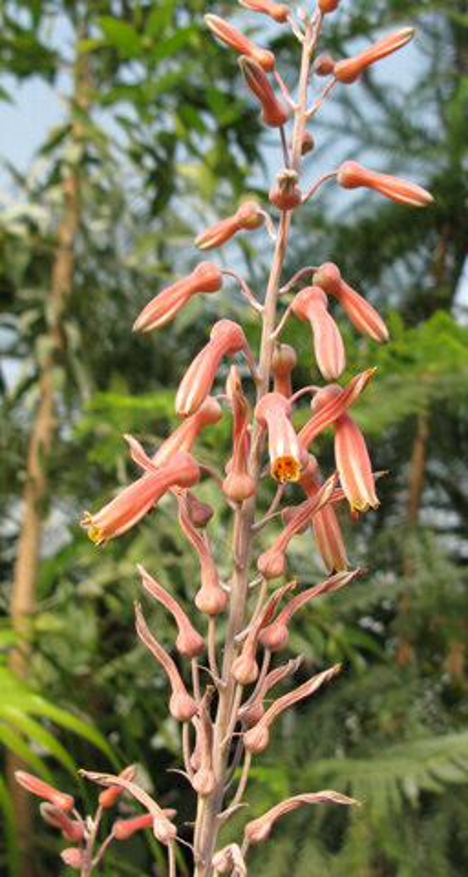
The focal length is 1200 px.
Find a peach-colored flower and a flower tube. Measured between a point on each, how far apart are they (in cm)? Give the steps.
Peach-colored flower: pixel (350, 455), depth ≈ 29.6 cm
Flower tube: pixel (139, 499), depth ≈ 29.5 cm
Offset across the image ≈ 5.3 cm
Depth offset = 29.6 − 29.5 = 0.1 cm
Distance = √(offset across the image² + depth offset²) = √(5.3² + 0.1²) = 5.3 cm
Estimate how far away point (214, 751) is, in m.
0.289
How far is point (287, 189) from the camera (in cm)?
30.4
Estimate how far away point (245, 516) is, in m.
0.298
